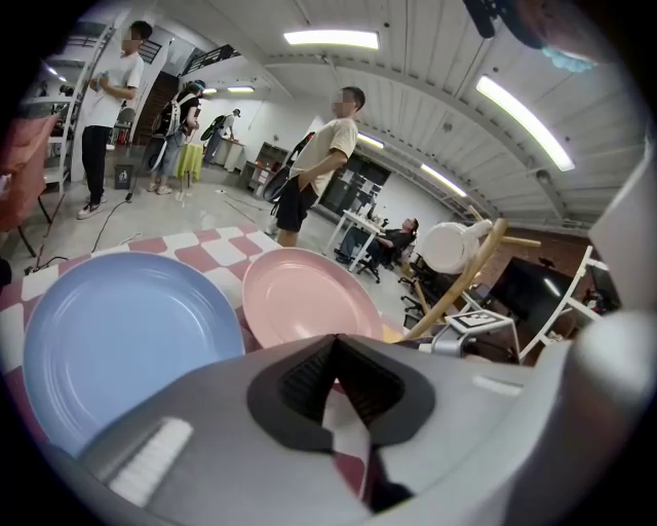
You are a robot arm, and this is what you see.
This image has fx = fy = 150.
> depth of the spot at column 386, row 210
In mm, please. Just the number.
4595
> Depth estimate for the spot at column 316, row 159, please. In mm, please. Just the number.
937
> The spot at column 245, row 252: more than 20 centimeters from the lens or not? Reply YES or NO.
YES
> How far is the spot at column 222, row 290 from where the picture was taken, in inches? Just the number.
8.9
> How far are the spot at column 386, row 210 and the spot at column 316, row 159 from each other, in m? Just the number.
4.195
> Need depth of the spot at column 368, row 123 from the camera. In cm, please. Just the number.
296.2
